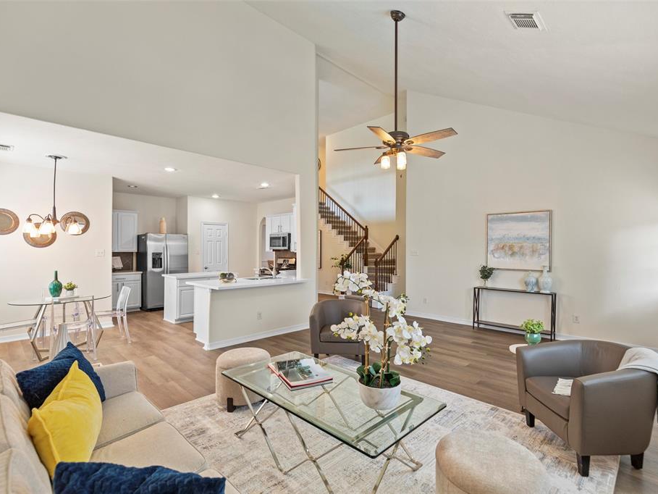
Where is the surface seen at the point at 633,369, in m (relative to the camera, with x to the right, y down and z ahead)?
(2.00, 0.80, 2.23)

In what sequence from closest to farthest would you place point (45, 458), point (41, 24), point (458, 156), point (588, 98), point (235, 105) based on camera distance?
point (45, 458) < point (41, 24) < point (588, 98) < point (235, 105) < point (458, 156)

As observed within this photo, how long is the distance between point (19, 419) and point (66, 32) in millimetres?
3874

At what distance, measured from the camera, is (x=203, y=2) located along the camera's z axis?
4595mm

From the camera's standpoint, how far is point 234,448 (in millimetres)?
2549

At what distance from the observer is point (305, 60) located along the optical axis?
5.99 metres

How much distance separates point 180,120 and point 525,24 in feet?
13.0

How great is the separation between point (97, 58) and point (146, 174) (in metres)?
2.42

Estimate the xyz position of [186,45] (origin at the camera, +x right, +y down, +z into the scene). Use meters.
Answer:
(-1.86, -2.63, 4.47)

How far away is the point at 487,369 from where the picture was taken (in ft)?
13.8

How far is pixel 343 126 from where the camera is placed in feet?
33.5

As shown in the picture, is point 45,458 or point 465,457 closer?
point 45,458

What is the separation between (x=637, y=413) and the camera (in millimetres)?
2205

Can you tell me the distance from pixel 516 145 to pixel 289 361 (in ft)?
17.8

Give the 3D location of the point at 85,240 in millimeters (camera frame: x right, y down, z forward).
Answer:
(-4331, -123, 6104)

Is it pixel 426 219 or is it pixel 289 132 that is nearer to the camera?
pixel 289 132

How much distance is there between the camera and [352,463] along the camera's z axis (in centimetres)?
237

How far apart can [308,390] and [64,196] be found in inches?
231

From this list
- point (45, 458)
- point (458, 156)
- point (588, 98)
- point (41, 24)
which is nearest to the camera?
point (45, 458)

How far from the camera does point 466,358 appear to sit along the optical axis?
4.63 meters

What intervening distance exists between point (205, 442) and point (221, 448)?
165 mm

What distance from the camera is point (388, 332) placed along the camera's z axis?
76.3 inches

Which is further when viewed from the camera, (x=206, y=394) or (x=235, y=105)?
(x=235, y=105)
